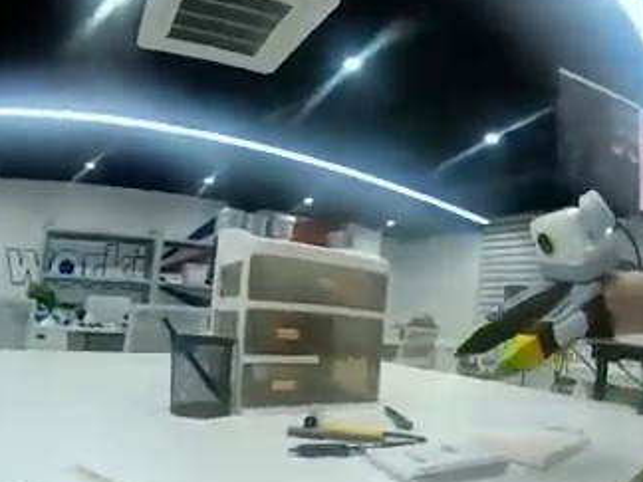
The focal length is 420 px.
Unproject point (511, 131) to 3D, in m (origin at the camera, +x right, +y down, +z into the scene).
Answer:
(1.721, -1.115, 3.588)

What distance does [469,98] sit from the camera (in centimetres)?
321.3

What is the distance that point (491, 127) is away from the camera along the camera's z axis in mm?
3588

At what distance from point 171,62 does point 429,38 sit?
74.73 inches

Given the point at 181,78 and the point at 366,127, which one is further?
the point at 366,127

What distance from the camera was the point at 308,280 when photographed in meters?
0.567

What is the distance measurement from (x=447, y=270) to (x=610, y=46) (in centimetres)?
412.0

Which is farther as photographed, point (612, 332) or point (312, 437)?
point (312, 437)

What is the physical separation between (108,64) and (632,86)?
3961mm

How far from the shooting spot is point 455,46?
8.595ft

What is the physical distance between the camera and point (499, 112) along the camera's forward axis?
10.869ft

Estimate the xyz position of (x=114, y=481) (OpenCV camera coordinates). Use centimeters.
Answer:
(-15.9, 16.4, 24.4)

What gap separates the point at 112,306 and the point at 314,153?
258.4 cm

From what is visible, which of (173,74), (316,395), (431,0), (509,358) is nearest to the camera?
(509,358)

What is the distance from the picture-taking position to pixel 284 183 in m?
5.507

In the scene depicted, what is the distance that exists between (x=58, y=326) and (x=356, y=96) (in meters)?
2.875

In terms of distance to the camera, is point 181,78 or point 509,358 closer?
point 509,358

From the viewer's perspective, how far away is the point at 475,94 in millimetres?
3142

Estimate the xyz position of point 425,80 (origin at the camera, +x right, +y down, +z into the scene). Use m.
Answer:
(0.777, -1.314, 3.096)

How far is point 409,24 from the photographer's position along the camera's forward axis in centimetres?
248.6

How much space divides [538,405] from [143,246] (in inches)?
204.91

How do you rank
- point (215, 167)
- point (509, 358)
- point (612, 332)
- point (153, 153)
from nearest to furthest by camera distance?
point (509, 358)
point (612, 332)
point (153, 153)
point (215, 167)

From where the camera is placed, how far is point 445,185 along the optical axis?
195.46 inches
